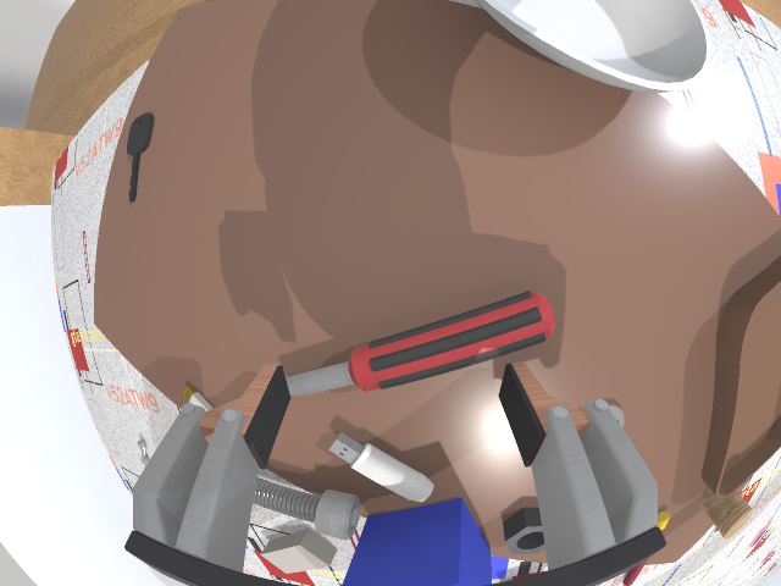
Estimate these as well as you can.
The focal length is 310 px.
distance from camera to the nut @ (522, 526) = 105 millimeters
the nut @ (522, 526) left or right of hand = Right
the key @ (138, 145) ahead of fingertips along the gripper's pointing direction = 68 millimeters
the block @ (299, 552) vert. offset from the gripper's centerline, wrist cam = Down 128 millimeters
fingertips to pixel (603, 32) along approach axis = 32 millimeters
